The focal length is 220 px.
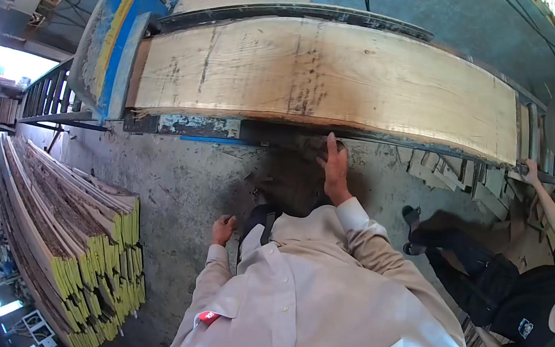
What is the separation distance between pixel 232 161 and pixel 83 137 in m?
2.080

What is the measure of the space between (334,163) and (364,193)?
1026 mm

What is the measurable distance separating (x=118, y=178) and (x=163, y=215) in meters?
0.667

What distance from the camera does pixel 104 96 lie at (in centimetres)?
46.7

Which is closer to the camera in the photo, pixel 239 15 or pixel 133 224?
pixel 239 15

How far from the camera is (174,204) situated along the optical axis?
5.275ft

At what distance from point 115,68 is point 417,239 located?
192.9 cm

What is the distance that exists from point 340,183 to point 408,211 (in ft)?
3.969

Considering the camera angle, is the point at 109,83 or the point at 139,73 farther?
the point at 139,73

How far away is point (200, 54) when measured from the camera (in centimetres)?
57.4

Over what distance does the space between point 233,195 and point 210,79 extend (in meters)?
1.072

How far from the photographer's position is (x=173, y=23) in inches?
22.94

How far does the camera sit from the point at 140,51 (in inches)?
23.77

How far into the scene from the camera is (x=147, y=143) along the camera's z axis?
1.637m

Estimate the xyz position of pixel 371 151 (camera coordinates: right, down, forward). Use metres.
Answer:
(0.630, -0.146, 1.359)

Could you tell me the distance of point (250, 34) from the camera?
0.545 metres

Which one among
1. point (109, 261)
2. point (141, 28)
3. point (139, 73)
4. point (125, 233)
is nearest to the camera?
point (141, 28)

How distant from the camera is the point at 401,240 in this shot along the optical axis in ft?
4.385

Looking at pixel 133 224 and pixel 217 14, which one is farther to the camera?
pixel 133 224

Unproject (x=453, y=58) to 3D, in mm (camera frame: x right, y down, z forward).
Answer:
(561, -369, 447)

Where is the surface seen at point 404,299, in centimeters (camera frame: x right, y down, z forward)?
(17.0, 17.2, 21.9)

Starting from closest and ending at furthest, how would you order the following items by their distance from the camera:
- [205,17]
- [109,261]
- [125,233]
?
[205,17] → [109,261] → [125,233]

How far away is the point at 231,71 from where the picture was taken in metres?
0.559
